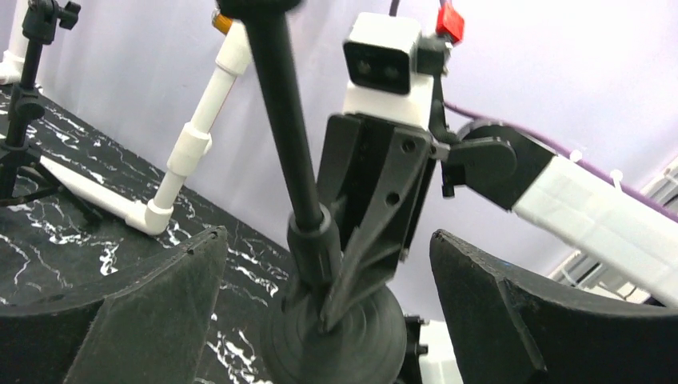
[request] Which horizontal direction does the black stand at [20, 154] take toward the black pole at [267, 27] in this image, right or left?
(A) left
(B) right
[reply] B
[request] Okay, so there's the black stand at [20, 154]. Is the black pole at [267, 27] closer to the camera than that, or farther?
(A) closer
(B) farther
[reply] A
